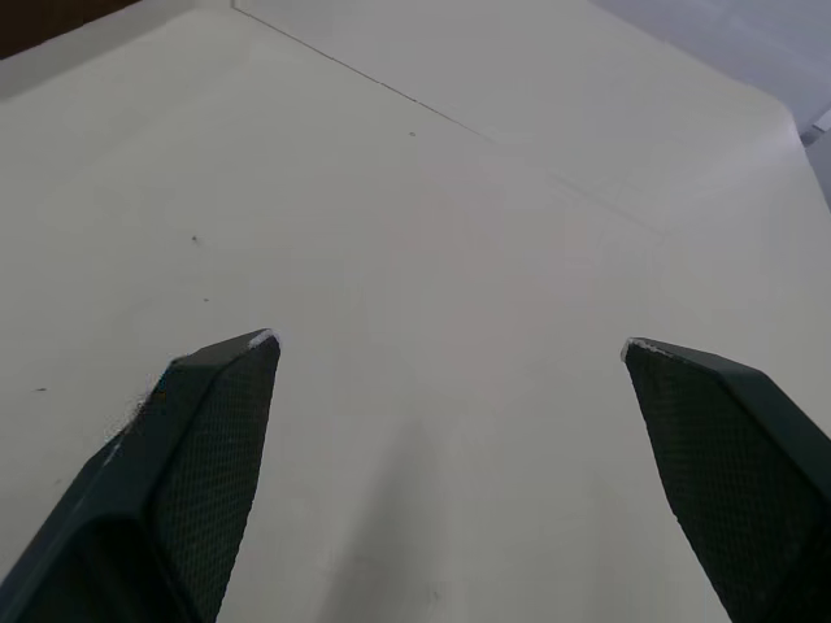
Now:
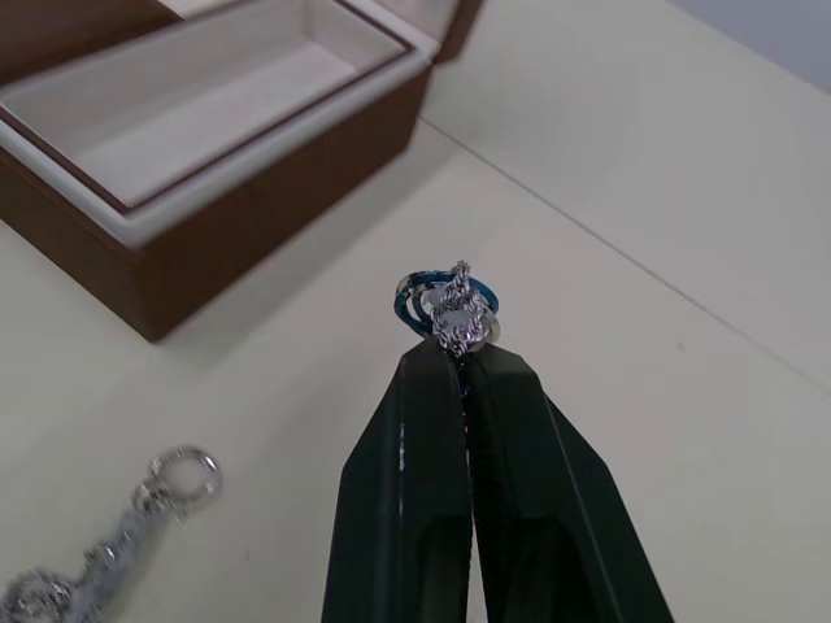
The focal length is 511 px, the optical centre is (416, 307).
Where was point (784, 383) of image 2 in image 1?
[521, 137]
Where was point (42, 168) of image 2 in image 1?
out of view
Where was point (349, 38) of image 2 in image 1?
out of view
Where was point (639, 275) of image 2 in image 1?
[393, 67]
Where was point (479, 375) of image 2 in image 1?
on the gripper
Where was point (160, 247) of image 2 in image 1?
out of view
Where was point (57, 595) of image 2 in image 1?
out of view
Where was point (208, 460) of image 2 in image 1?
out of view
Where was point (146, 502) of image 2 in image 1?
out of view
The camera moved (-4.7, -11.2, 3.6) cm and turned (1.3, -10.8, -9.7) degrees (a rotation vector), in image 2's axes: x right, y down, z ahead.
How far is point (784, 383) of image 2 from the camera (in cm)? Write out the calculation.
Match in image 1: (521, 137)
Lens distortion: small
Without the rotation = (521, 137) rotated by (-1.3, 10.8, 9.7) degrees = (654, 169)
Disparity in y = 169 - 383 = -214 px
Pixels from centre = 169 - 307 = -138 px
Depth = (focal length · move down - pixels from centre · move ahead) / disparity = (511 · (-11.2) - (-138) · 3.6) / (-214) = (-5723.2 - (-496.8)) / (-214) = -5226.4 / (-214) = 24.4 cm
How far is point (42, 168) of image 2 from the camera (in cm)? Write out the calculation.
Match in image 1: out of view, so can't triangulate
Depth by eye ≈ 13.8 cm
